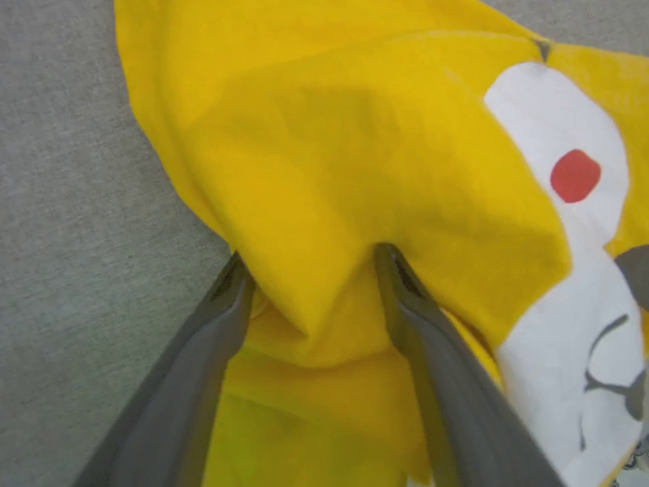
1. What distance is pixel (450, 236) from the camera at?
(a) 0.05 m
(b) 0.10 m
b
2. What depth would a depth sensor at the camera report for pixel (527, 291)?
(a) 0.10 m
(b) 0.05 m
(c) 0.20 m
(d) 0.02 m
a
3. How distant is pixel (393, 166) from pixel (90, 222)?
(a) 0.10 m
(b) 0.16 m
a
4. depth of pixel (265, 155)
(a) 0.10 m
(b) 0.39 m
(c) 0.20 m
a
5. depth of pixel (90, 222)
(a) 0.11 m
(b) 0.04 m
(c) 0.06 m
a
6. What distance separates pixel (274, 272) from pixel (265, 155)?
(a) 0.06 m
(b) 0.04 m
b
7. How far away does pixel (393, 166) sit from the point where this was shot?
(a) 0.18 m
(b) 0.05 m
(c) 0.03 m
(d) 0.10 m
d
